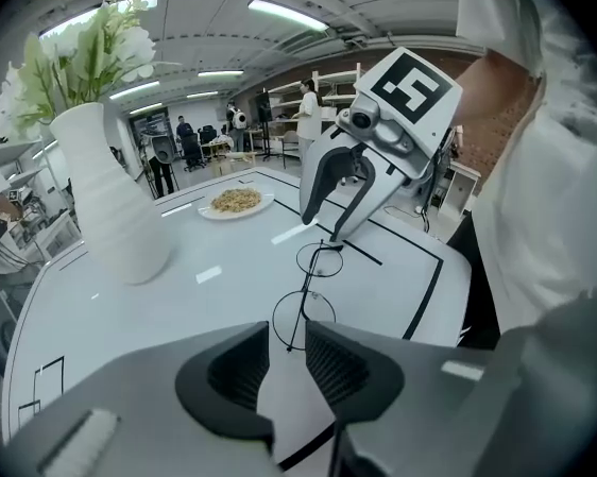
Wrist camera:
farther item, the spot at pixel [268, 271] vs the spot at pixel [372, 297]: the spot at pixel [268, 271]
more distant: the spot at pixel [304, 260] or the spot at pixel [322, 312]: the spot at pixel [304, 260]
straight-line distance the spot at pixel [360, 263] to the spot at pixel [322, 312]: 80 mm
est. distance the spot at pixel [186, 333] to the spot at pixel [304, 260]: 146 mm
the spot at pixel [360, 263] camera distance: 185 mm
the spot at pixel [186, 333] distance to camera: 113 mm
